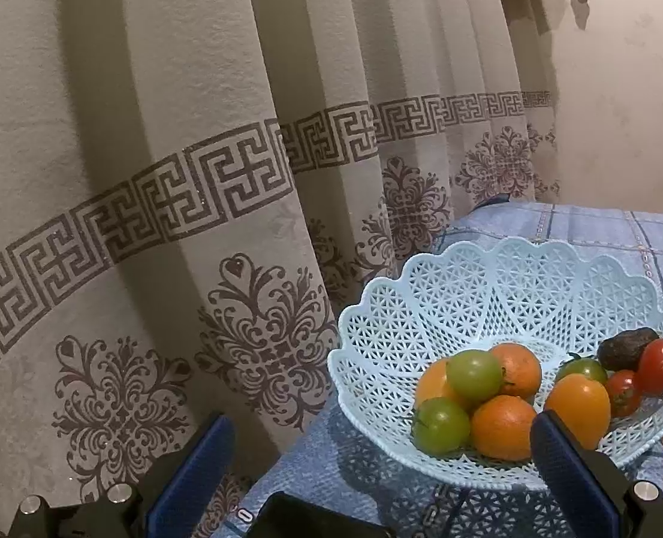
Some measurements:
The real-world distance between point <65, 359> and point <625, 460> is approximately 11.5 inches.
The real-world distance between point <426, 523> and point <449, 144> is approximately 22.1 inches.
The camera is separated from point <461, 335> by 10.4 inches.
Measured from the camera, point <449, 144> is 22.4 inches away.
Measured from the camera, the closer of point <625, 460> and point <556, 27> is point <625, 460>.
Ranking point <426, 523> and point <65, 359> by depth, the farther comes out as point <65, 359>.
Seen from the camera, point <486, 404> lies at a depth of 6.5 inches.
